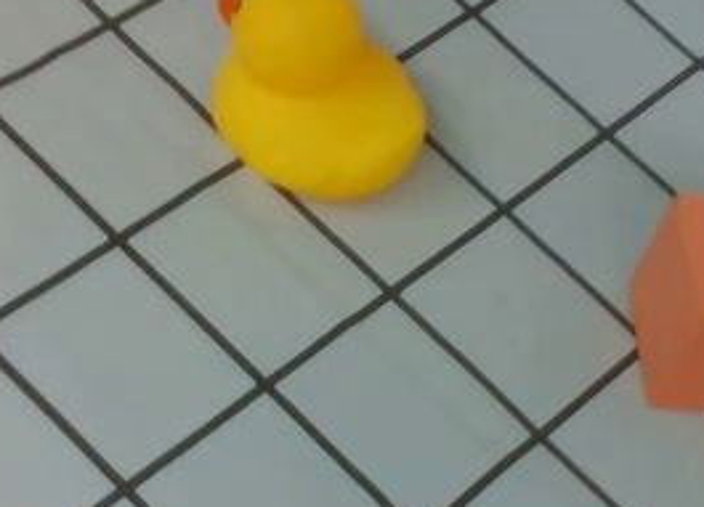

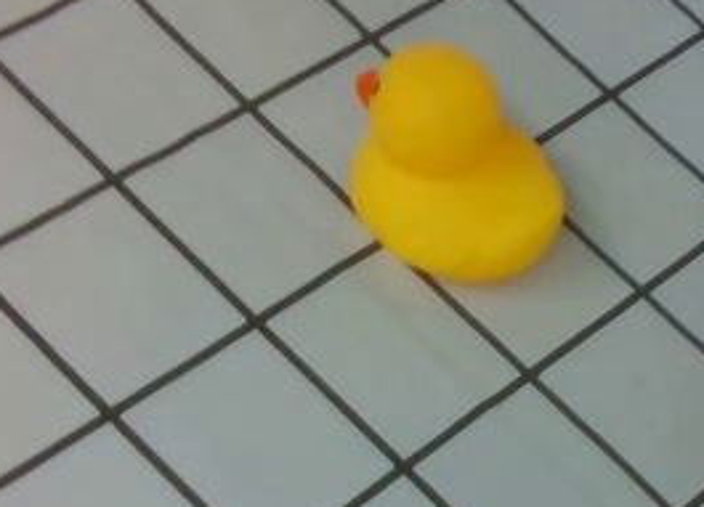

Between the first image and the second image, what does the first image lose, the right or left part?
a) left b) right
a)
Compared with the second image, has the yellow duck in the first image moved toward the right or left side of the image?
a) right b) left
b)
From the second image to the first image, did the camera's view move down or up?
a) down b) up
a)
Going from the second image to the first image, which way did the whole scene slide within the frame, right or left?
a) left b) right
a)
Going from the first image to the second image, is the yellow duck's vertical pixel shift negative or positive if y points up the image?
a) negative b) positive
a)
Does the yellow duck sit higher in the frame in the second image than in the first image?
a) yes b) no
b)
